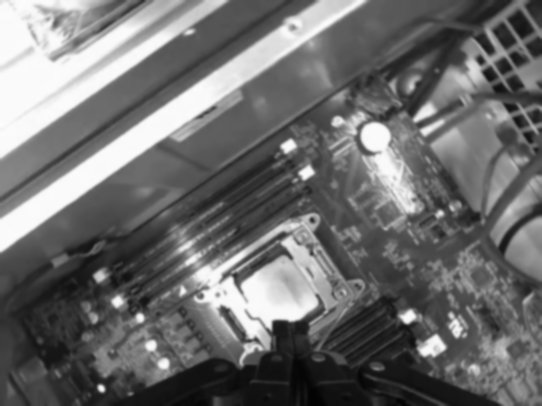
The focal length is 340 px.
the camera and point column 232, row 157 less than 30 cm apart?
Yes
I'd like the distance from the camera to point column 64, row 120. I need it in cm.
8.1 cm
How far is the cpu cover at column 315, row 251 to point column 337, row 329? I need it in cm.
5.6 cm
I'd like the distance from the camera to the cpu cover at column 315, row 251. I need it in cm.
22.6 cm
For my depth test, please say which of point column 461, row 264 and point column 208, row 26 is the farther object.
Point column 461, row 264
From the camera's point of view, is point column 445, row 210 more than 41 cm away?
No
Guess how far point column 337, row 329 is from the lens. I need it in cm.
23.0 cm
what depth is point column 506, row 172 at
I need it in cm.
24.6 cm
